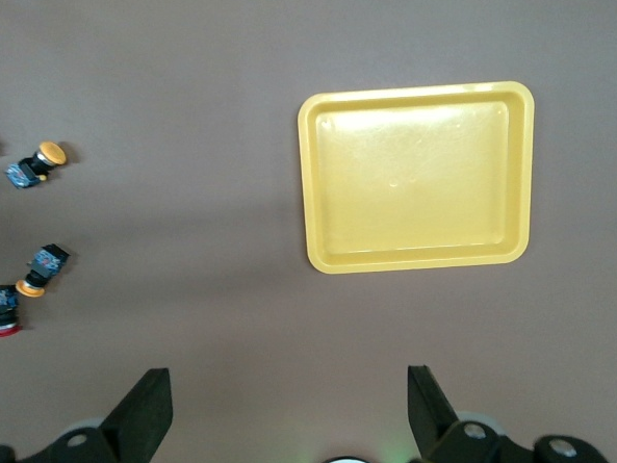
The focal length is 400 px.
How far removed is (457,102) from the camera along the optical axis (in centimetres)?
57.7

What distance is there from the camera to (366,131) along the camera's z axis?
59.3cm

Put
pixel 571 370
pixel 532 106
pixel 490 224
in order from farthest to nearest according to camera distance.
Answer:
pixel 571 370
pixel 490 224
pixel 532 106

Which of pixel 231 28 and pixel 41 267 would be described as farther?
pixel 41 267

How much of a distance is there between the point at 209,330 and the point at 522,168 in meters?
0.55

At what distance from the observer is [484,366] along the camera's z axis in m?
0.67

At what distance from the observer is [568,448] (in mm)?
93

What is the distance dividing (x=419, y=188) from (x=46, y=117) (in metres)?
0.57

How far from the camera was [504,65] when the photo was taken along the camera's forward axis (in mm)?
565

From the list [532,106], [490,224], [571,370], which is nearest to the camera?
[532,106]

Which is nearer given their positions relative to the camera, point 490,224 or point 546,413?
point 490,224

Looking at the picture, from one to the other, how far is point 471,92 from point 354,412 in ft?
1.79

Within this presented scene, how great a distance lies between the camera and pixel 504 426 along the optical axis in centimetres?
69.0

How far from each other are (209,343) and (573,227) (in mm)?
611

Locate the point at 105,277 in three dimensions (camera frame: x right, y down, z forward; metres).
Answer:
(-0.327, 0.074, 0.654)

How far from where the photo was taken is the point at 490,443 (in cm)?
9.9

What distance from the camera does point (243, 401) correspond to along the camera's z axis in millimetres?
695

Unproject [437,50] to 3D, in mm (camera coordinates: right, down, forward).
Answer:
(184, -258, 564)

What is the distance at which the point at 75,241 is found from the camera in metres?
0.64

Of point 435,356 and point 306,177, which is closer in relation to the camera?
point 306,177

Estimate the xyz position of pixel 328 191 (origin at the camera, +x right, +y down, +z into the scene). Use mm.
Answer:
(31, -61, 615)

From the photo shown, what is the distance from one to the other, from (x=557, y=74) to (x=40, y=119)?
76.3cm

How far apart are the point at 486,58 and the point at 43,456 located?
0.64m
